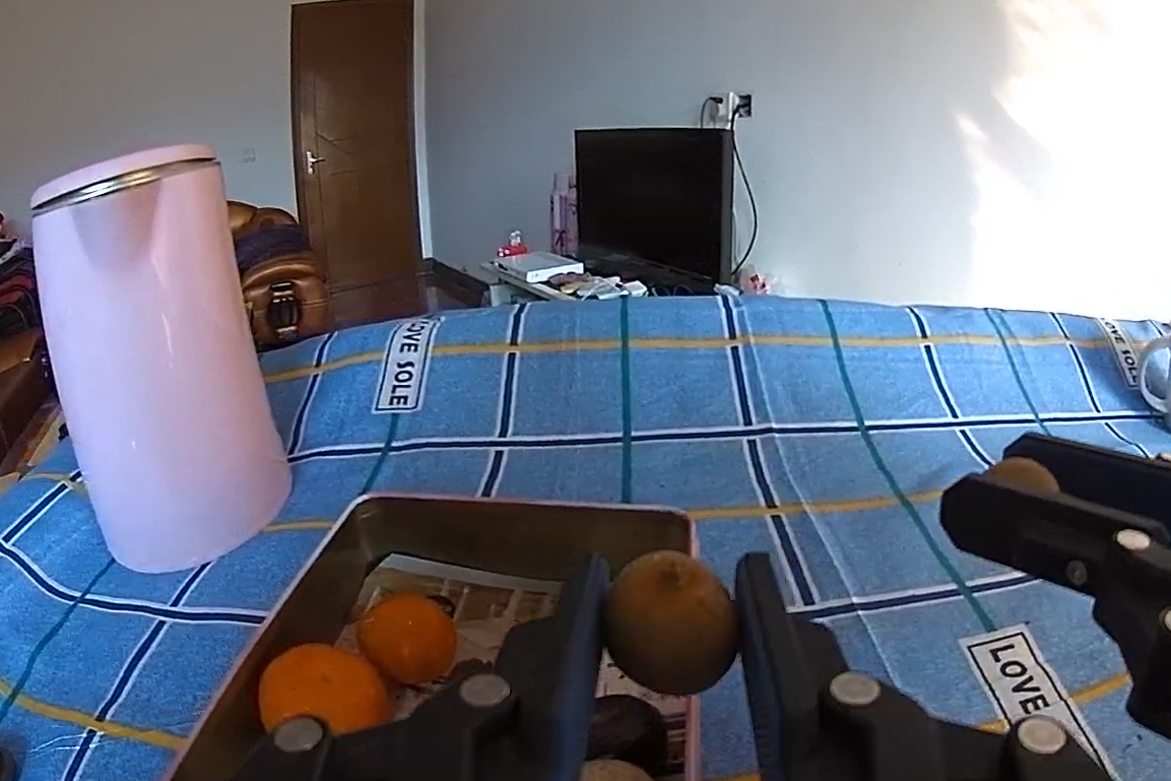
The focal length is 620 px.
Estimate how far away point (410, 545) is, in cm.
26.5
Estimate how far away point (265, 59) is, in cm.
282.4
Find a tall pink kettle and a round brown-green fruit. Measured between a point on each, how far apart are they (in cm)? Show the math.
Tall pink kettle: at (154, 360), depth ≈ 22.5 cm
Round brown-green fruit: at (667, 616), depth ≈ 10.3 cm
Offset in the image plane ≈ 25.8 cm
Depth offset = 22.5 − 10.3 = 12.2 cm
Distance = √(offset in the image plane² + depth offset²) = √(25.8² + 12.2²) = 28.5 cm
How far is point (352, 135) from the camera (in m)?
3.476
